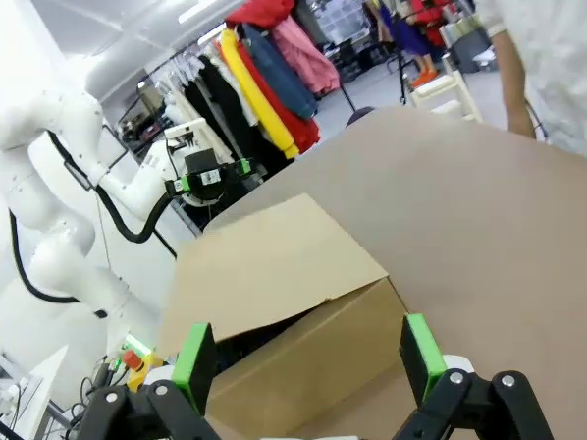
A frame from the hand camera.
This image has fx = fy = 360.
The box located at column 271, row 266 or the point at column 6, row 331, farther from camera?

point at column 6, row 331

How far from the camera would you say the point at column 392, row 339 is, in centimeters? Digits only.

26.9

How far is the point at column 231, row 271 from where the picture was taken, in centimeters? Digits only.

37.0

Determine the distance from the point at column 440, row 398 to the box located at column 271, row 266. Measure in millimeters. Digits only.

267

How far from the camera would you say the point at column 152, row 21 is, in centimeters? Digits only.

390.4

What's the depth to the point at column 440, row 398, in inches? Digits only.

3.3

